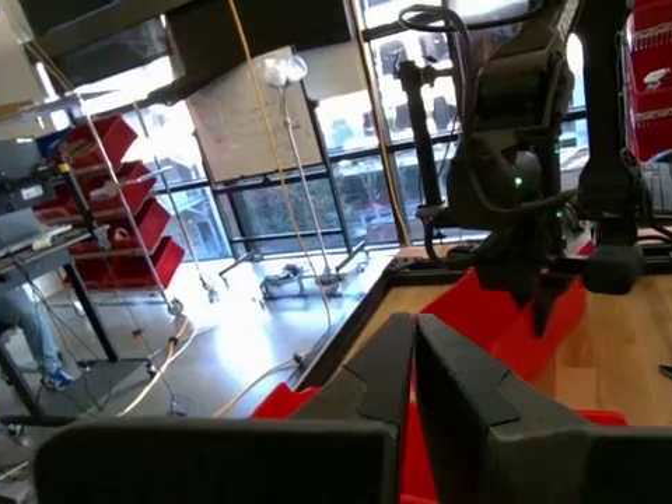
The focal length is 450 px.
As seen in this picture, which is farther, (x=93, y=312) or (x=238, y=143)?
(x=238, y=143)

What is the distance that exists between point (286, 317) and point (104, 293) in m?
1.560

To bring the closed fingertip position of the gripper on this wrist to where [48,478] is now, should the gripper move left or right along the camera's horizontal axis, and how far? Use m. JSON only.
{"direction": "left", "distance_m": 0.042}

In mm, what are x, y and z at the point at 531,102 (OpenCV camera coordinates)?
(168, -128, 378)

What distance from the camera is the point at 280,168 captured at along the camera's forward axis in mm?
3639

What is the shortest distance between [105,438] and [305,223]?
3.787 meters

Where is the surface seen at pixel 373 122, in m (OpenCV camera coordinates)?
(0.286, -0.979, 3.426)

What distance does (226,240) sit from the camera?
4.034m

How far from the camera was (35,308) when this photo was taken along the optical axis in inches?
112.59

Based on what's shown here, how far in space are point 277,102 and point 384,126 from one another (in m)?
0.829

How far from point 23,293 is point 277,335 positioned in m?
1.508

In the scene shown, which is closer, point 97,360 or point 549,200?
point 549,200

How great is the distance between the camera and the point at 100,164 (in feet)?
11.259

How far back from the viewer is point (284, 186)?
3662 millimetres

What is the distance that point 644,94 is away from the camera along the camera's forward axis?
2.031 meters

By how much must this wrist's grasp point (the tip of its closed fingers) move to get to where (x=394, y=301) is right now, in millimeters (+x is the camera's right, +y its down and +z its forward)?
(79, 63, 644)

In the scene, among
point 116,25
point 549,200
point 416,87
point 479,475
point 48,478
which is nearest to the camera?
point 48,478

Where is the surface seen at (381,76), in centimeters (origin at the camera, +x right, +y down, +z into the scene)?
(34.0, -129.5, 333.3)

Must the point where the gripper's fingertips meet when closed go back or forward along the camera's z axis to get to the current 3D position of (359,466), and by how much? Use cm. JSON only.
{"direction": "back", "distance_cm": 7.3}

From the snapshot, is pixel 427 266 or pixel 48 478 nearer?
pixel 48 478

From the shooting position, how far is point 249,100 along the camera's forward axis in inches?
138.75

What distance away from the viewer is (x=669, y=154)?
1.282 meters

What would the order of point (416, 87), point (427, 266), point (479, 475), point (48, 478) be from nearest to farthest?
1. point (48, 478)
2. point (479, 475)
3. point (427, 266)
4. point (416, 87)

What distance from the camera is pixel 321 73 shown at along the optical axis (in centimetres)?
341.8

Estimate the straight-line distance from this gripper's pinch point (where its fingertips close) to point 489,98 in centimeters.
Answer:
35.4

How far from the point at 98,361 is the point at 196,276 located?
1.076 metres

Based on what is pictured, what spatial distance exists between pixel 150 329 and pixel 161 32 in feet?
7.366
